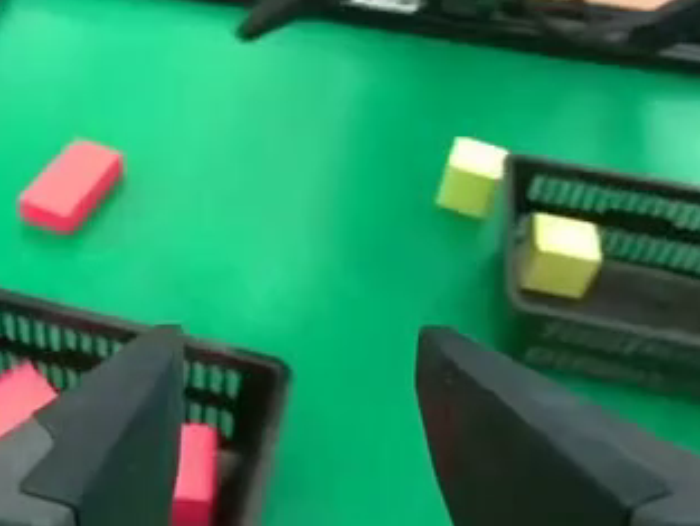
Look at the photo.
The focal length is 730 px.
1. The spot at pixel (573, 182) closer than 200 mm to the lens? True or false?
False
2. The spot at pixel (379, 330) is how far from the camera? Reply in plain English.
About 381 mm from the camera.
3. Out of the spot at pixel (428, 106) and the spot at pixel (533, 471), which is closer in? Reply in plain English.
The spot at pixel (533, 471), it seems.
